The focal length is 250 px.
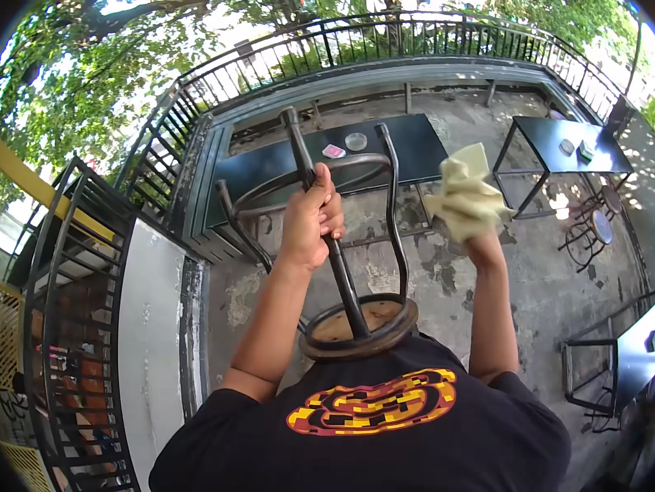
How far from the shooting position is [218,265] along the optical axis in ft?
5.994

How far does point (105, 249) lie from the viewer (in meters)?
1.001

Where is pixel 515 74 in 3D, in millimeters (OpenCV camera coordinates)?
(1932, -1797, 1585)

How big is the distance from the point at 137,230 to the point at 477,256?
151.4 cm

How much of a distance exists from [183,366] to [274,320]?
4.895 feet

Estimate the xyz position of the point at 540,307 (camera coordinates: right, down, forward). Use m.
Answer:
(1.436, 0.406, 1.214)

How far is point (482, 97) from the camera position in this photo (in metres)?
1.902

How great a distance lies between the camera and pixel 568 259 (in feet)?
4.004

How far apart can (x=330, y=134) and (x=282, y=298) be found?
2.033m

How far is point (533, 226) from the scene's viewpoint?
4.600 ft

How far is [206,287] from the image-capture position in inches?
69.12

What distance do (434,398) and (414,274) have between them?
1370 mm

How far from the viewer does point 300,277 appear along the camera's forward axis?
1.097ft

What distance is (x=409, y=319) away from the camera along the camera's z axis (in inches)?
17.03

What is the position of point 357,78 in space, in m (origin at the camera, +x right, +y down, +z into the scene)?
(0.279, -1.579, 1.990)

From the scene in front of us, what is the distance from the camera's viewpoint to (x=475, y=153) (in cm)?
35.7

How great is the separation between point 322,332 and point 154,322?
120.6cm

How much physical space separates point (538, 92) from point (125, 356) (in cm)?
424.4
